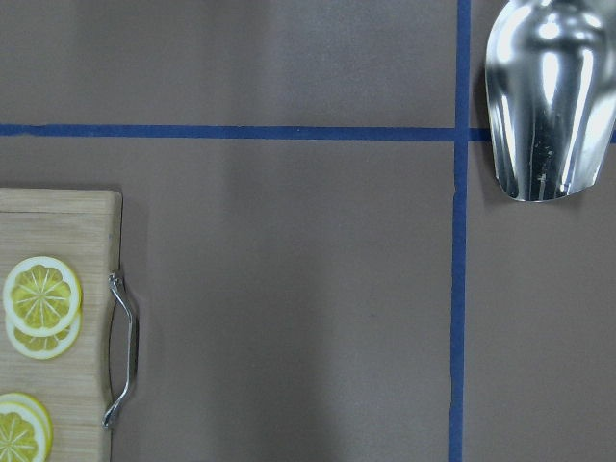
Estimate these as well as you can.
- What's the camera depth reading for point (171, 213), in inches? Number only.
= 13.7
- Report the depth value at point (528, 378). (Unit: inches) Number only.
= 12.9
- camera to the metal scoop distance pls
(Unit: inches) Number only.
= 12.2
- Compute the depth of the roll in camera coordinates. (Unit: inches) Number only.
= roll not visible
